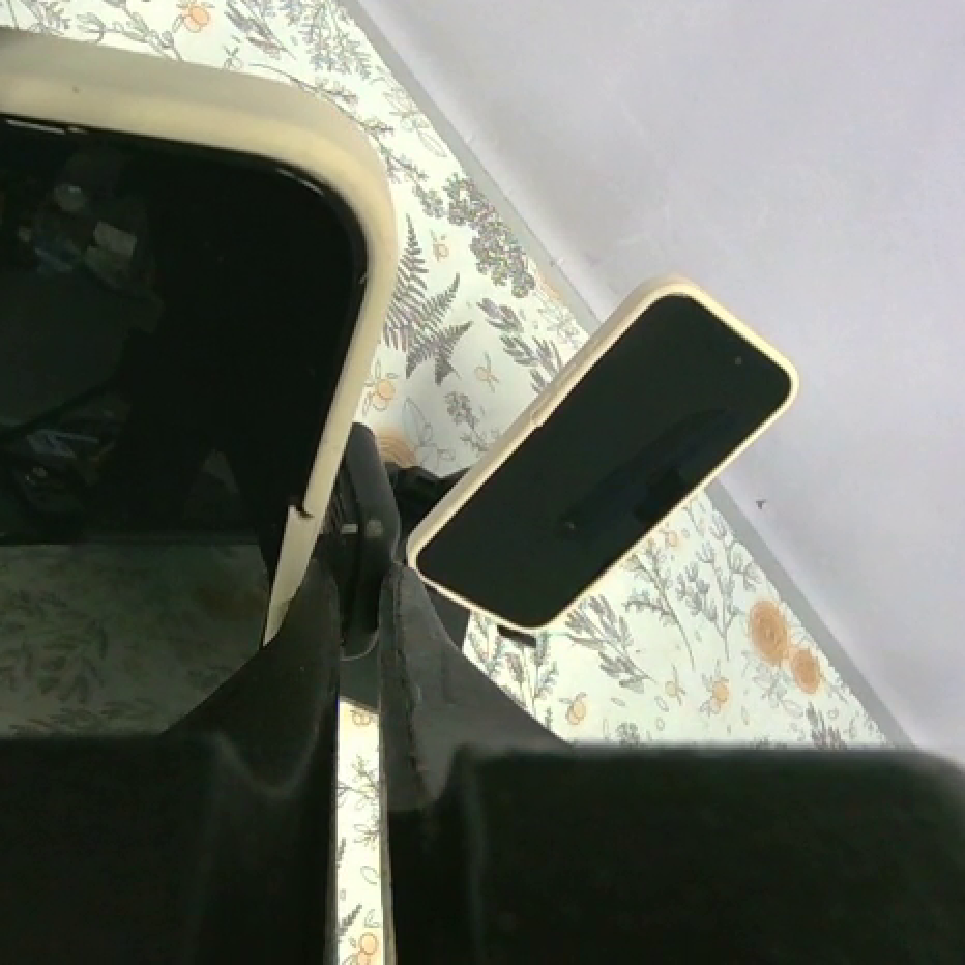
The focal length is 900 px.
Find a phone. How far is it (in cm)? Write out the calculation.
Pixel: (671, 390)
Edges: (471, 606), (736, 321)
Apparent span = √((736 − 471)² + (606 − 321)²) = 389 px
Actual span ≈ 14.8 cm
Depth = focal length × actual span ÷ apparent span = 900 × 14.8 ÷ 389 = 34.2 cm
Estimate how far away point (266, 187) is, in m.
0.08
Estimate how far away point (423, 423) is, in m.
0.46
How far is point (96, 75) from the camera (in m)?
0.07
